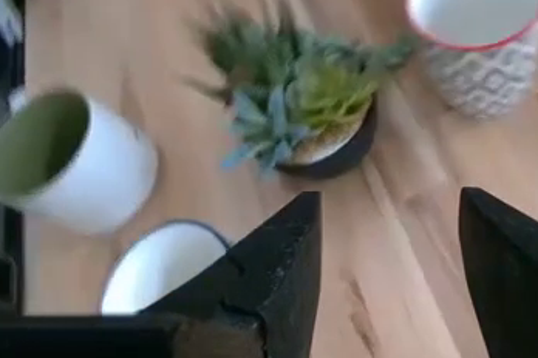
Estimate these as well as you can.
Which way, left or right, should the view swing so the shot moves off the white mug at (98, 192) and onto the plant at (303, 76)?
Right
If the photo were a map with north at the top, would the white mug be south of the plant?
Yes
Were the plant swapped with the white mug, would the plant move toward the right side of the frame?
No
